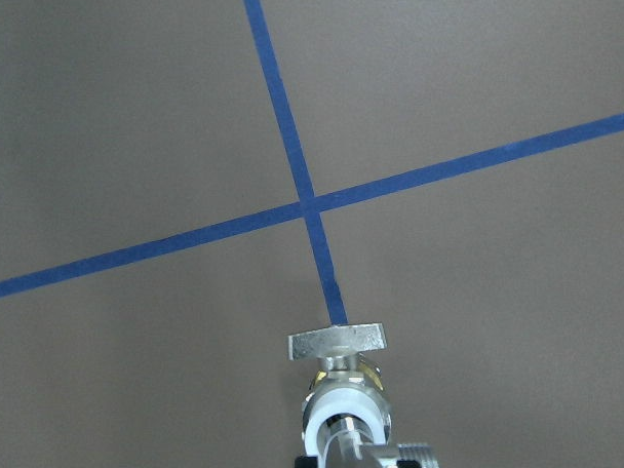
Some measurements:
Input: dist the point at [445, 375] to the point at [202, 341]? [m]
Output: That's roughly 0.152 m.
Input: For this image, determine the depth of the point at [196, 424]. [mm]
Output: Estimated at 302 mm.
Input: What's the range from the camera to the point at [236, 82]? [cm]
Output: It's roughly 30.9 cm from the lens.
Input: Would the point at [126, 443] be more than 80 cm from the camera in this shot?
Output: No
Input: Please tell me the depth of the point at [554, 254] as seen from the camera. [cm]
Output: That's 28.5 cm.
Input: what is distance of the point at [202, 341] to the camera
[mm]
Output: The depth is 303 mm.
